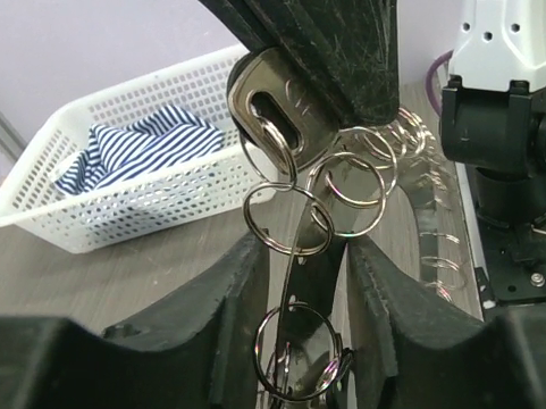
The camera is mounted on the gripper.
### How far must I push the gripper forward so the fingertips line up with the basket located at [195, 190]?
Options: 26 centimetres | 7 centimetres | 48 centimetres | 14 centimetres
26 centimetres

### In this wrist-cam shot, is the basket located at [195, 190] on the left or the right side of the fingers?
Options: left | right
left

